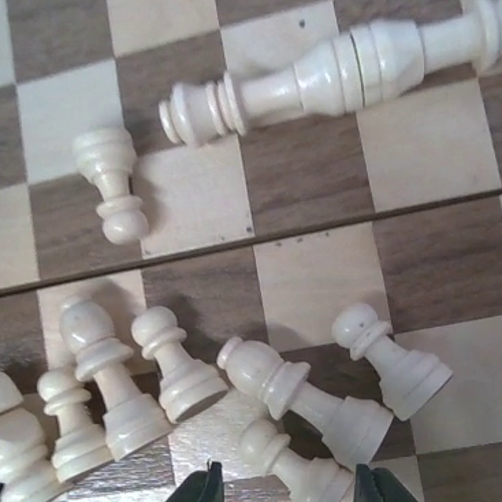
Prompt: To center the gripper on the pawn @ (413, 376), go left or right?
Response: Right.

Prompt: what's the forward distance to the pawn @ (413, 376) from the fingertips along the gripper's axis
Response: About 27 mm.

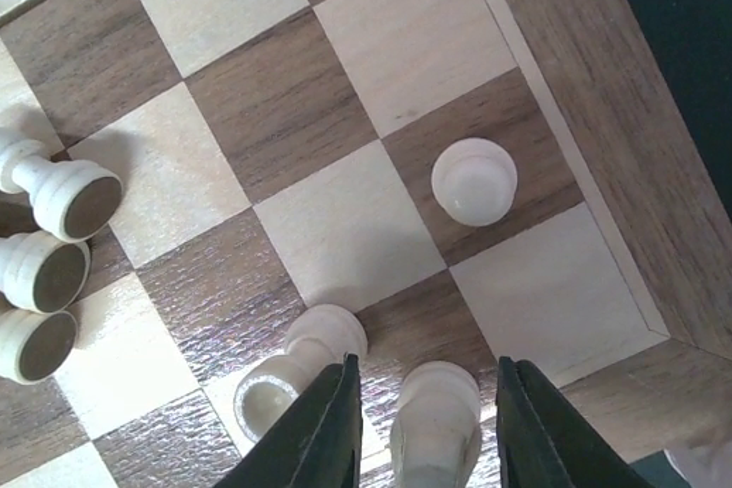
Prompt: To center the gripper on the small cream wooden pawn @ (24, 344), go left or right?
Response: Left.

Prompt: what's the forward distance to the small cream wooden pawn @ (24, 344) from the fingertips along the gripper's axis
Response: About 11 mm.

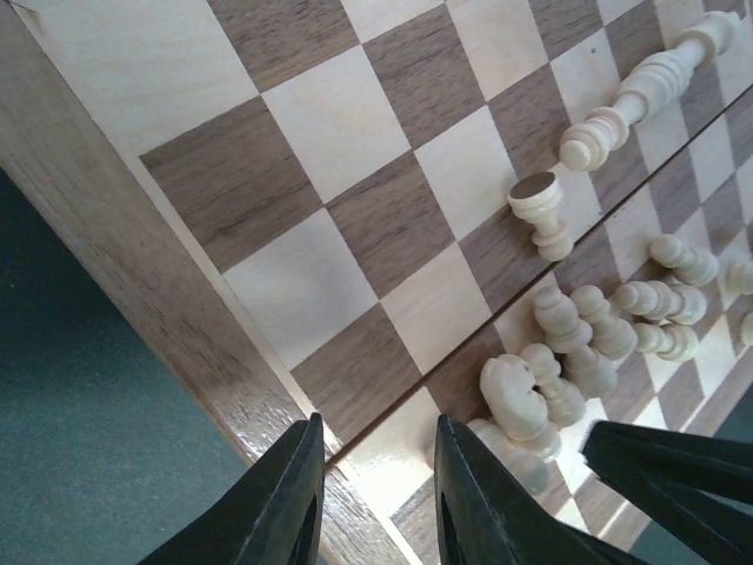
Prompt: To center the gripper on the small cream wooden pawn @ (615, 340), go left or right?
Response: Right.

Prompt: what's the forward distance to the small cream wooden pawn @ (615, 340) from the fingertips along the gripper's axis
Response: About 66 mm.

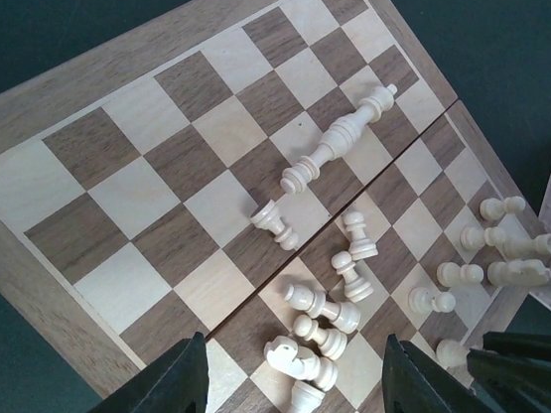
Prompt: To center the gripper on the pawn @ (331, 342), go left or right?
Response: Right.

Prompt: what's the forward distance to the pawn @ (331, 342) from the fingertips along the gripper's axis
Response: About 83 mm.

